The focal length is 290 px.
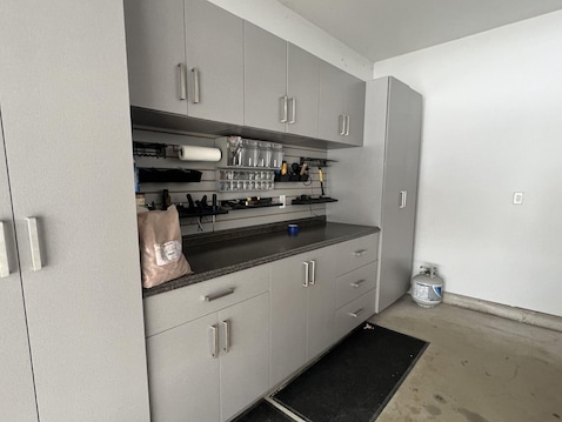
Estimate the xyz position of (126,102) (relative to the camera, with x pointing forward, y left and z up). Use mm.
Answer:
(965, 544, 374)

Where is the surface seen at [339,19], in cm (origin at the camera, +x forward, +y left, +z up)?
(257, -47, 161)

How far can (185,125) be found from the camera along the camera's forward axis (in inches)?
64.0

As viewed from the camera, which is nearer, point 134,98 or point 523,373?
point 134,98

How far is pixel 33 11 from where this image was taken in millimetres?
765

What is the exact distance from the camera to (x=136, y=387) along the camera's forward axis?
3.34 feet

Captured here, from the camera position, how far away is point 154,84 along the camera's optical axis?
1256 millimetres

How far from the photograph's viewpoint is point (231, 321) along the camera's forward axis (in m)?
1.37

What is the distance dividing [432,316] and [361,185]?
147cm

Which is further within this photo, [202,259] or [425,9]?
[425,9]

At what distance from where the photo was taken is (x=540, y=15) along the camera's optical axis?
266 cm

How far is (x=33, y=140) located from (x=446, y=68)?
11.4 feet

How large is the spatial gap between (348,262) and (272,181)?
0.87 meters

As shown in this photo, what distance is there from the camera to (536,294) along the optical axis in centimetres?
279

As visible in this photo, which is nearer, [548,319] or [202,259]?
[202,259]

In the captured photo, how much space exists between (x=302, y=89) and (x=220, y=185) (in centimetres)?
89

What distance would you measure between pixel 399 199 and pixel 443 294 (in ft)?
3.98

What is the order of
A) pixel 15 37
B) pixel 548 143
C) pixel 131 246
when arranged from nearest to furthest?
pixel 15 37
pixel 131 246
pixel 548 143

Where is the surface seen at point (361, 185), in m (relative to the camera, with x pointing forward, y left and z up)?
(2.73, -0.72, 0.23)

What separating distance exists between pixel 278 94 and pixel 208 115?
1.93ft

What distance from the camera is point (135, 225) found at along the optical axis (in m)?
1.00

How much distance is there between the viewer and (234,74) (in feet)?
5.26

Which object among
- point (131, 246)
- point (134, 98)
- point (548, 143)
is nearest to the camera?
point (131, 246)
